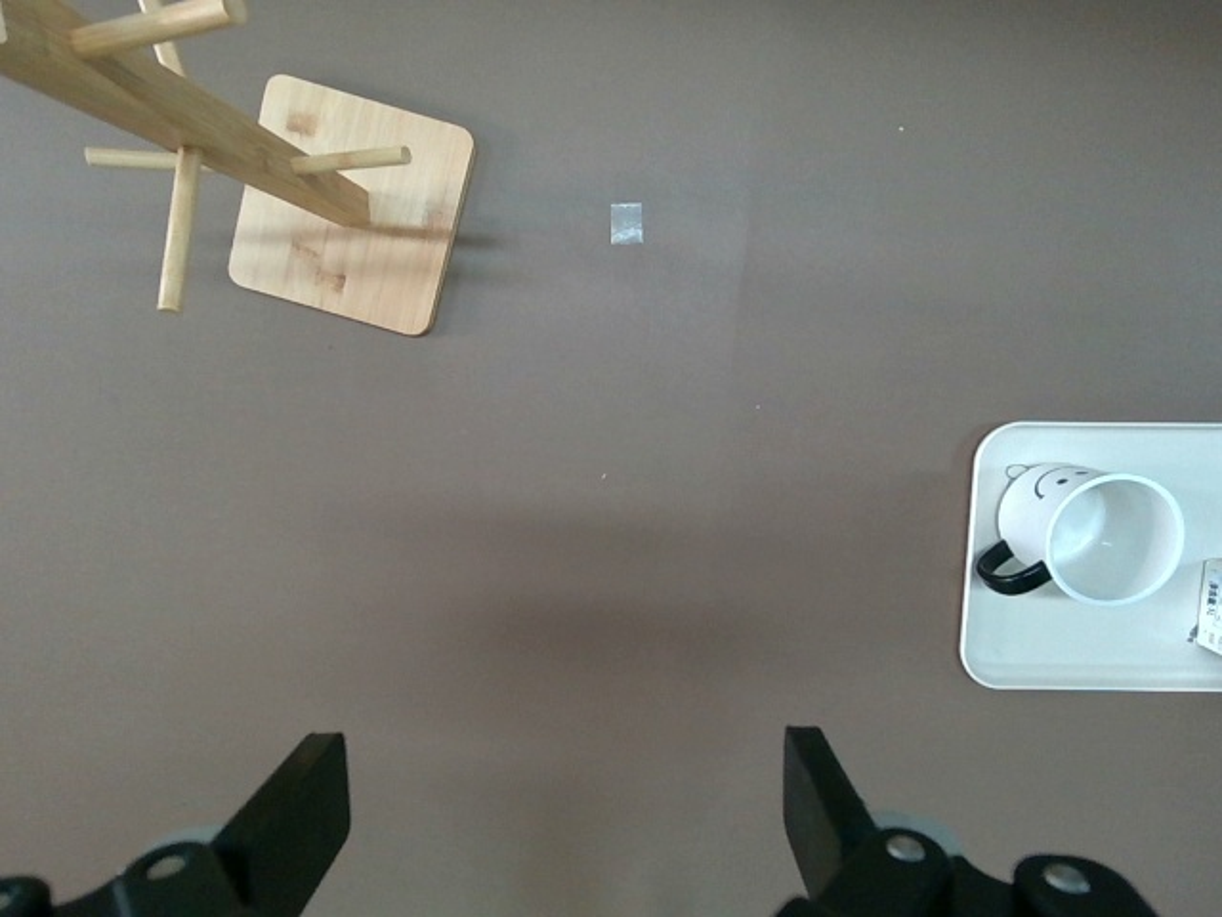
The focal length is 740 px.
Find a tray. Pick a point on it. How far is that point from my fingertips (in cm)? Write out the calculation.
Where the fingertips would meet: pixel (570, 746), depth: about 16.4 cm
Tray: pixel (1041, 640), depth: about 60.3 cm
Ahead = object depth - fingertip depth = 60.3 - 16.4 = 43.9 cm
Right of the fingertips: about 35.9 cm
Down from the fingertips: about 8.1 cm
Total distance = sqrt(ahead^2 + right^2 + down^2) = sqrt(43.9^2 + 35.9^2 + 8.1^2) = 57.3 cm
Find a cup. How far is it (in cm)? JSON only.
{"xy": [1096, 533], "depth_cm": 57.9}
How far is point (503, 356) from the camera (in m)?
0.580
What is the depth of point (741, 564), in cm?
60.0
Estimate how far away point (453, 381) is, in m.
0.584
